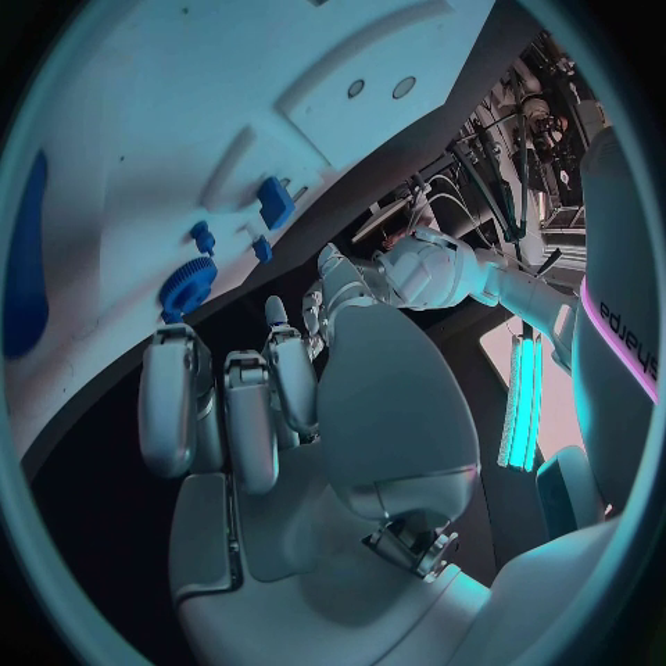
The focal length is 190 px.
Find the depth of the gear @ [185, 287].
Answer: Approx. 13.5 cm.
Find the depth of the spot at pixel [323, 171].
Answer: Approx. 15.9 cm.
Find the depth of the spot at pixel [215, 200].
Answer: Approx. 9.0 cm.
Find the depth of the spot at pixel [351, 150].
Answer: Approx. 14.4 cm.
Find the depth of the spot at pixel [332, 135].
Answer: Approx. 10.6 cm.
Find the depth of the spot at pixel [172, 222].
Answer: Approx. 8.1 cm.
